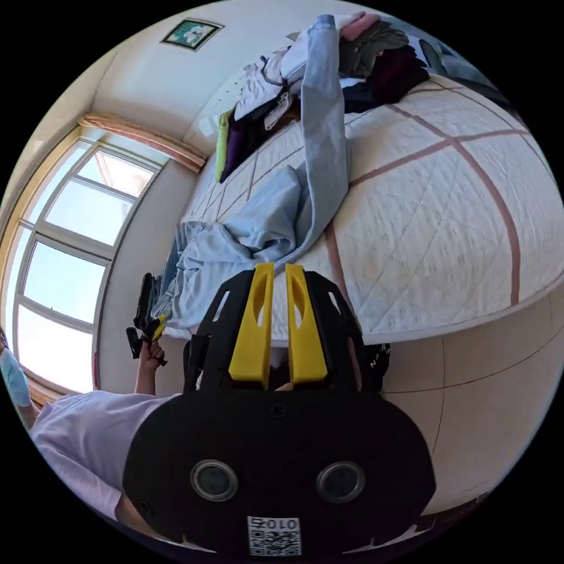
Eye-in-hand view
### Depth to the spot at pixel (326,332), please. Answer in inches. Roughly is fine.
3 inches

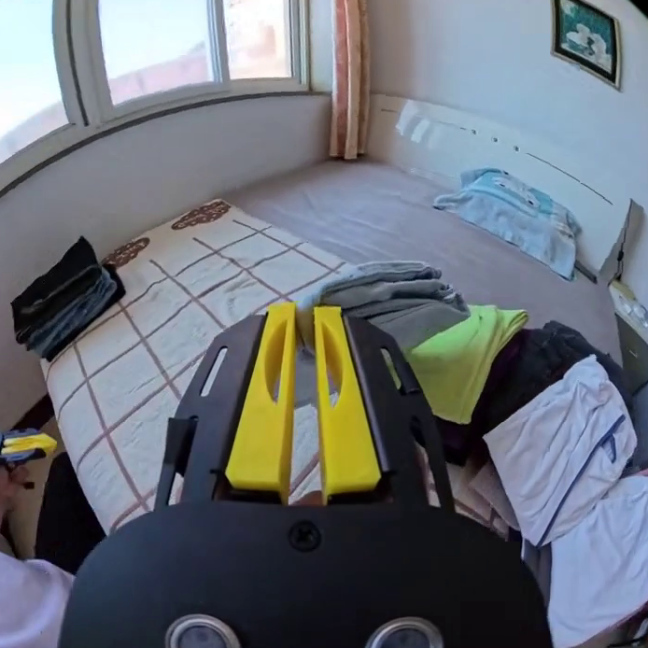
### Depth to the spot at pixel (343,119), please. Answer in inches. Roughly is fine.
51 inches

